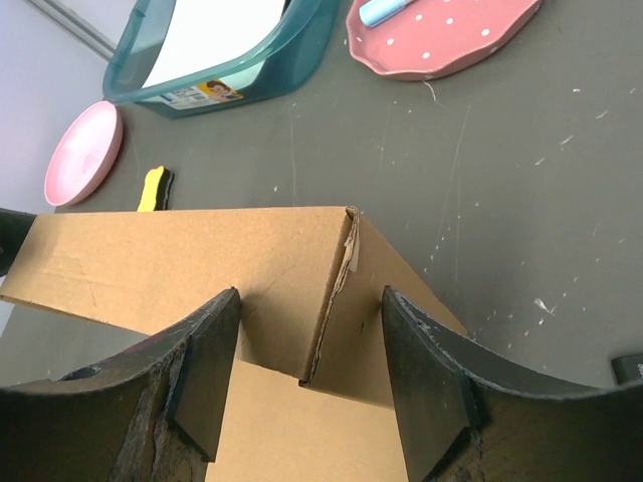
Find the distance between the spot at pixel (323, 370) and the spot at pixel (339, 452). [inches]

My estimate is 7.9in.

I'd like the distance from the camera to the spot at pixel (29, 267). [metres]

The camera is 0.255m from the spot at pixel (29, 267).

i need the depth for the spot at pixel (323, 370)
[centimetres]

Depth: 12.6cm.

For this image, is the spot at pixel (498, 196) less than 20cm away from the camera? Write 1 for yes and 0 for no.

0

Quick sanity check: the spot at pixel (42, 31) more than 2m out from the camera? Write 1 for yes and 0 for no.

0

